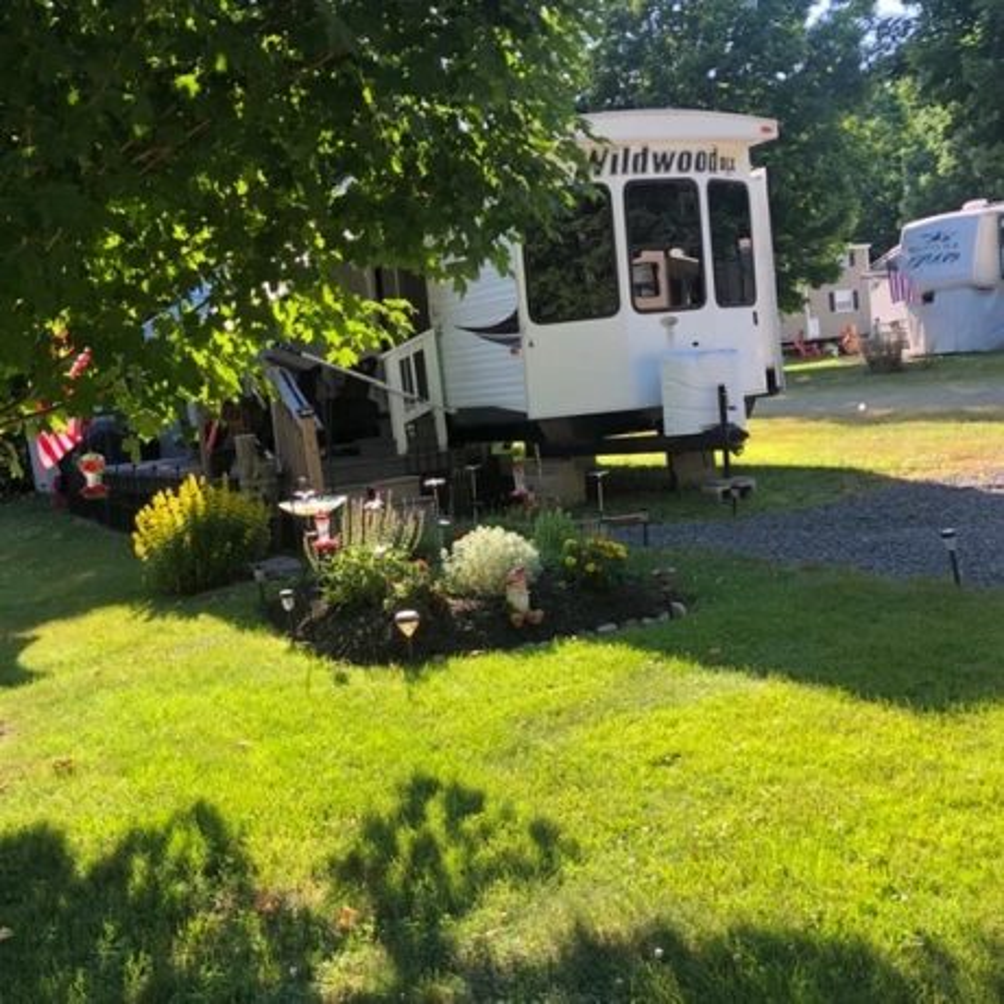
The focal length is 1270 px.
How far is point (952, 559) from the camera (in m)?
6.855
